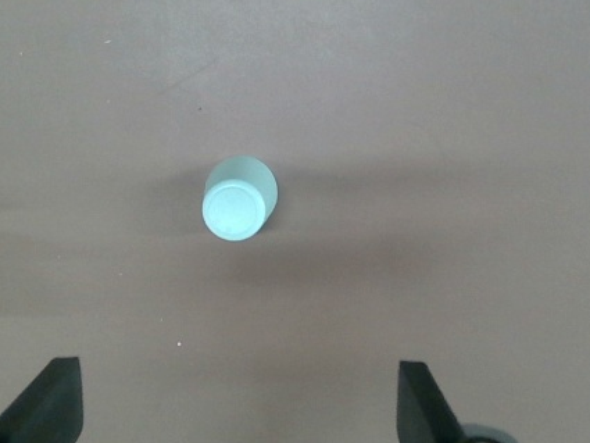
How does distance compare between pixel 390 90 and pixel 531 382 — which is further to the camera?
pixel 531 382

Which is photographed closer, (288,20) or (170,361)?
(288,20)

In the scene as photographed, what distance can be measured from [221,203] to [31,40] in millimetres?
263

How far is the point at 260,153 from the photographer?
545mm

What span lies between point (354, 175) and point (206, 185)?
0.502 feet

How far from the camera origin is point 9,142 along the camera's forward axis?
0.54 meters

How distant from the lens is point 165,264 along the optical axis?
1.881 feet

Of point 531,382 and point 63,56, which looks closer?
point 63,56

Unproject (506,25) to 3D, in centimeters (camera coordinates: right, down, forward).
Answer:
(20.7, -19.2, 51.7)

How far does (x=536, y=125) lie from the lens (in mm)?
542

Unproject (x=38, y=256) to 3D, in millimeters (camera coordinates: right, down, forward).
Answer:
(-274, 37, 569)

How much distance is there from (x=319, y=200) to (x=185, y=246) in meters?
0.15

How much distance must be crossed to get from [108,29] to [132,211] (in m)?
0.18

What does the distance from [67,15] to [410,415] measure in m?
0.51

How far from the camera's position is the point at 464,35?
0.52 m

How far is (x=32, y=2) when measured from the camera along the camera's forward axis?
0.50 meters

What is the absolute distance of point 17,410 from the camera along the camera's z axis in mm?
124

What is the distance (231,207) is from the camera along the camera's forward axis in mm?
463

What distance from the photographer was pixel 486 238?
0.57 meters

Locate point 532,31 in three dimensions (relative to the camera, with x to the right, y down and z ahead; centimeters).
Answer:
(23.4, -18.7, 51.8)

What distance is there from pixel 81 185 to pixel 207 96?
0.531ft
